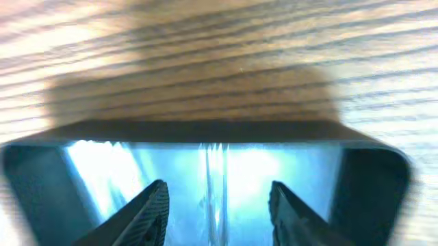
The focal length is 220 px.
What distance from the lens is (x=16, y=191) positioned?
0.367 ft

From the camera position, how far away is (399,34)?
0.108 m

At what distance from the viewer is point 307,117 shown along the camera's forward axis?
0.125 meters

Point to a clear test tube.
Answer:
[215,170]

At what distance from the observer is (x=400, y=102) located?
0.392ft

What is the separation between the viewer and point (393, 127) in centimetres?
12.5

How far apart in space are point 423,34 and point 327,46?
0.044 meters

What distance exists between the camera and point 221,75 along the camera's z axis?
12.0 centimetres

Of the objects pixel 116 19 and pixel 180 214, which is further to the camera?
pixel 116 19

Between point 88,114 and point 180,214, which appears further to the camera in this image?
point 88,114

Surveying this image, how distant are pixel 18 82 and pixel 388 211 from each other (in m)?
0.206

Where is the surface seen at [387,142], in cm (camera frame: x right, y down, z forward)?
(9.8, 1.0, 12.8)

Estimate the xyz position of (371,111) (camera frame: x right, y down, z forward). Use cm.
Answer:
(8.4, -0.8, 12.2)

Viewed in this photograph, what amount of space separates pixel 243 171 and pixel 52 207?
114 mm

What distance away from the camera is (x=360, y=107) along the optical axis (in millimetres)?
121

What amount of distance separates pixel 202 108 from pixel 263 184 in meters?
0.061

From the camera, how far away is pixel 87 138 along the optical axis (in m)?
0.125

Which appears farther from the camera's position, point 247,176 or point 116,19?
point 247,176
